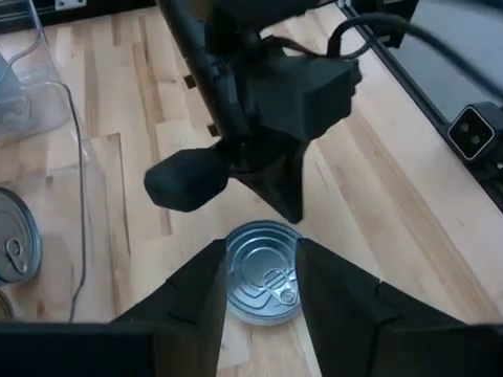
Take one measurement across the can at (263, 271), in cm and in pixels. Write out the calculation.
True span ≈ 8.5 cm
Opposite edges: (263, 220), (264, 325)
Span in the image = √((264 - 263)² + (325 - 220)²) = 105 px
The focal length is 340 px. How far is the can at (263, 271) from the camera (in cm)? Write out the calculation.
Distance = focal length × true span / span in the image = 340 × 8.5 / 105 = 27.5 cm
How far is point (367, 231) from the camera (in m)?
0.33
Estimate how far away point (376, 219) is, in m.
0.33
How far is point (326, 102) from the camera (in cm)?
19.2
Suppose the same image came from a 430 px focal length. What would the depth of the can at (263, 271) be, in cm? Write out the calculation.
Distance = focal length × true span / span in the image = 430 × 8.5 / 105 = 34.8 cm
